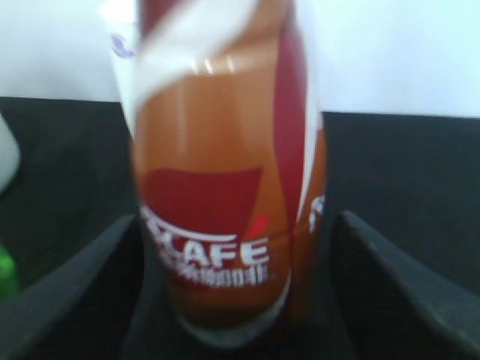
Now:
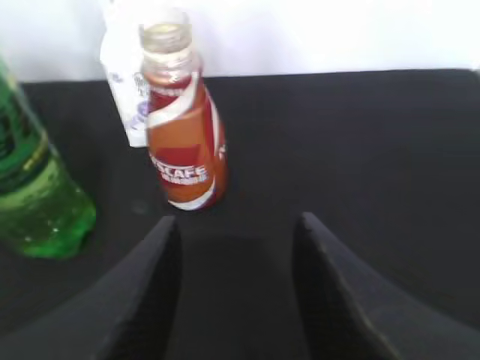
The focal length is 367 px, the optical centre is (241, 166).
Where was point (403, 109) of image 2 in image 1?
out of view
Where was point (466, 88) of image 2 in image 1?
out of view
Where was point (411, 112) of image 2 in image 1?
out of view
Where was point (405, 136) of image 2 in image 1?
out of view
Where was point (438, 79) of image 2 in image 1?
out of view
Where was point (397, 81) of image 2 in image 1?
out of view
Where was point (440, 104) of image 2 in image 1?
out of view
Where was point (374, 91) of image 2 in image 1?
out of view
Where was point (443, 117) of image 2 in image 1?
out of view
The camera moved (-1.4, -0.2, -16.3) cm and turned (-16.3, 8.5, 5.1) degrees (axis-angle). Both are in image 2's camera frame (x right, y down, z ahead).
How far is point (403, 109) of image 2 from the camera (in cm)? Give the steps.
Same point in image 1: out of view, so can't triangulate
Depth by eye ~ 38.5 cm
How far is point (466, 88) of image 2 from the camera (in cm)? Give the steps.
Same point in image 1: out of view, so can't triangulate
Depth by eye ~ 40.0 cm
